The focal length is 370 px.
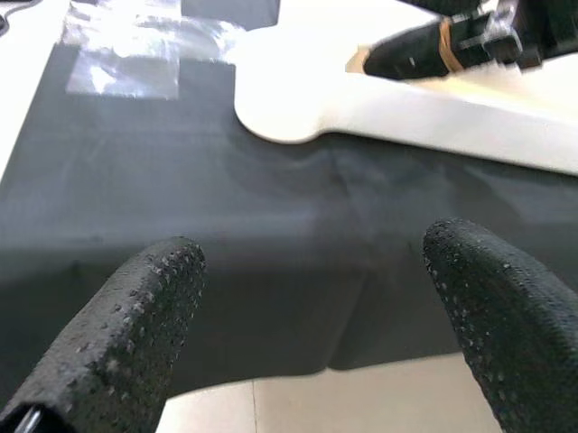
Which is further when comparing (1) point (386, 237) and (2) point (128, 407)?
(1) point (386, 237)

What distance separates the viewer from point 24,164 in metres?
0.181

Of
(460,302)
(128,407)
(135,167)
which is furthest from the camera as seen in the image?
(135,167)

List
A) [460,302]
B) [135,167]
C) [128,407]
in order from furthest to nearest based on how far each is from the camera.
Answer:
[135,167]
[460,302]
[128,407]

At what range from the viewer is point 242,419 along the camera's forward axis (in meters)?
0.757

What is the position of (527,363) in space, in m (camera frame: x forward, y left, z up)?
(0.062, -0.040, -0.025)

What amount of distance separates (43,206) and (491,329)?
0.616ft

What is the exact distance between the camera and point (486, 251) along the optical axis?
76 mm

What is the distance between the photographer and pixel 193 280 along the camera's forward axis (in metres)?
0.090

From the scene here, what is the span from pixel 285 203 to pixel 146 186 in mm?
73

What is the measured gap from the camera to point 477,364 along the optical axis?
0.247ft

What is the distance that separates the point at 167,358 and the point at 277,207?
131mm

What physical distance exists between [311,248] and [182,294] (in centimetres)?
12.0

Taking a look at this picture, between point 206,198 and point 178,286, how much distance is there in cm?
11.8

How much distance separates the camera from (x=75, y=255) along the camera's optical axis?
0.554 ft

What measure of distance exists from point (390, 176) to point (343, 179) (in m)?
0.030

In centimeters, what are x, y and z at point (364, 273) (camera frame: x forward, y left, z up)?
(21.2, -4.2, -3.2)

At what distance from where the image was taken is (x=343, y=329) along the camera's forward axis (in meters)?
0.247

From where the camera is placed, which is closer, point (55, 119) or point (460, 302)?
point (460, 302)

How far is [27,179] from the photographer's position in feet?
0.581

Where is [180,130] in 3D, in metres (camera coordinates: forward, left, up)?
(0.219, 0.066, 0.052)

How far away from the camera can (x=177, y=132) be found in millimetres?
218

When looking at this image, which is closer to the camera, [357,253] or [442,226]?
[442,226]
